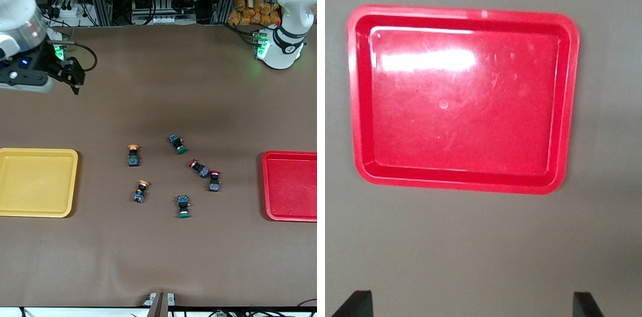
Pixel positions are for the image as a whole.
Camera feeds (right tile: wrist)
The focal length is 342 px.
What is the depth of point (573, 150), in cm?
55.2
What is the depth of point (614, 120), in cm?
53.7
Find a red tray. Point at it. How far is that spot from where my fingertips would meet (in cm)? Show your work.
Where the fingertips would meet: at (473, 312), depth ≈ 16.4 cm
Red tray: at (466, 96), depth ≈ 53.2 cm
Ahead = object depth - fingertip depth = 53.2 - 16.4 = 36.8 cm
Right of the fingertips ≈ -3.3 cm
Down from the fingertips ≈ -19.8 cm
Distance = sqrt(ahead^2 + right^2 + down^2) = sqrt(36.8^2 + (-3.3)^2 + (-19.8)^2) = 41.9 cm
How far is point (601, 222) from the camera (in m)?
0.586
